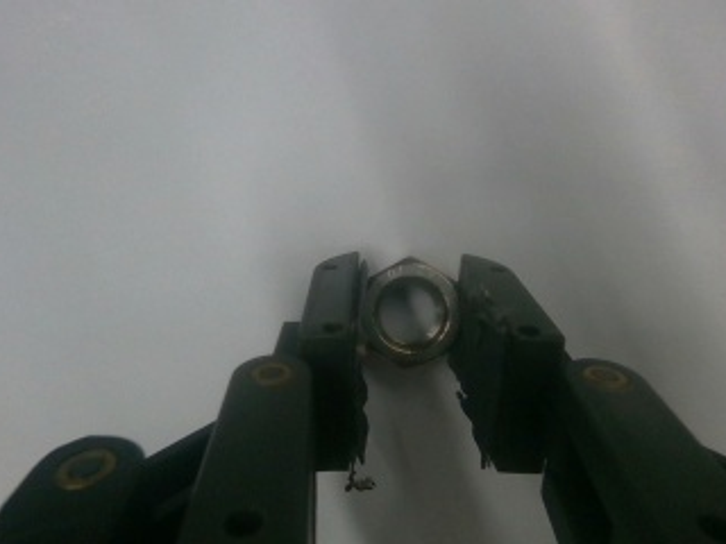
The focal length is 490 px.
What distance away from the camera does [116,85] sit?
0.380 ft

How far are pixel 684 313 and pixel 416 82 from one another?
0.081 metres

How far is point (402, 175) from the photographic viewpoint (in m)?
0.114

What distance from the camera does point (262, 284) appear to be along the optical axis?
11.3 cm

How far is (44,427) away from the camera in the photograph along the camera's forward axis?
11.2cm

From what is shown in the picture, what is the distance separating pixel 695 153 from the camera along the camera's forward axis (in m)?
0.114

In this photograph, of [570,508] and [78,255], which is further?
[78,255]

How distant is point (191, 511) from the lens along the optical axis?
0.050 meters

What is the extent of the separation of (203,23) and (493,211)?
0.269ft

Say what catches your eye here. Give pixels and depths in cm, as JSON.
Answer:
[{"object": "metal nut", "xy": [409, 311], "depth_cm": 9.1}]

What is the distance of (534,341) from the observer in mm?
72

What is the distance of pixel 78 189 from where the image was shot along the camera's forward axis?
11.5 cm

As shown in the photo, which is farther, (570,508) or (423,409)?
(423,409)

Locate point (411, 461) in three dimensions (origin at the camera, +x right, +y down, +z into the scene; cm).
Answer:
(1.1, 4.2, 11.0)

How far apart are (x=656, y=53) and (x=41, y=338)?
6.23 inches

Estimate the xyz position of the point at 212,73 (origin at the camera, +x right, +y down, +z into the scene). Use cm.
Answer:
(-3.6, -4.7, 11.6)

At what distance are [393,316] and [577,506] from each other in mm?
41

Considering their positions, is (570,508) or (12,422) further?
(12,422)
